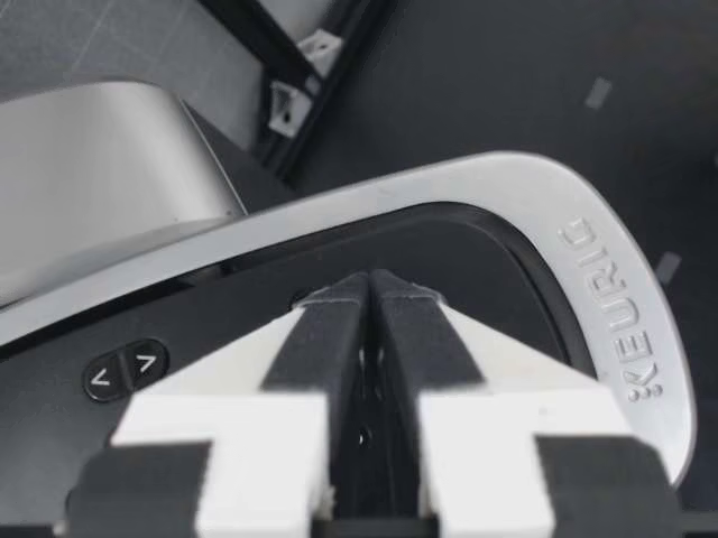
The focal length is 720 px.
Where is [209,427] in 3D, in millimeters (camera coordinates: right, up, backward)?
(-15, -15, -63)

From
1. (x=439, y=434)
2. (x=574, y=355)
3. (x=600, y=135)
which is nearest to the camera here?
(x=439, y=434)

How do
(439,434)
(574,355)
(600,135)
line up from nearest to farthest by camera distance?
(439,434)
(574,355)
(600,135)

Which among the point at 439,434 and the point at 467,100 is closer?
the point at 439,434

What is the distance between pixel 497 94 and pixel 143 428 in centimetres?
41.1

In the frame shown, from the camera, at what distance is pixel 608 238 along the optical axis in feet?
0.522

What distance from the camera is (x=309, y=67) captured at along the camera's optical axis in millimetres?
476

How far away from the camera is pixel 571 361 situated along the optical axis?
160 millimetres

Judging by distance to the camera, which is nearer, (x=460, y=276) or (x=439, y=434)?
(x=439, y=434)

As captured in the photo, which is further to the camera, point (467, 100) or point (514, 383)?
point (467, 100)

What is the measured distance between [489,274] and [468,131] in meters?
0.302

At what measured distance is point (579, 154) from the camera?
432 millimetres

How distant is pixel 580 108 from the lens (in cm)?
43.3

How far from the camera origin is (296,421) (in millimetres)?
63

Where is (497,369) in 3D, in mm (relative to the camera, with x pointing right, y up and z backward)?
(12, -11, -76)

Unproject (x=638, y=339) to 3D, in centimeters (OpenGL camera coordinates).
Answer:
(5.6, -1.7, -15.7)

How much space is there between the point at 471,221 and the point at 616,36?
1.053ft

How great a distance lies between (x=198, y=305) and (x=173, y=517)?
0.339 feet

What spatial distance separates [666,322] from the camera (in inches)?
6.16

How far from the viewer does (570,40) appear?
436 mm

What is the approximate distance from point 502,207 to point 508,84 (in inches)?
11.96

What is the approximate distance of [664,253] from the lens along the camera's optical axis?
0.417 metres
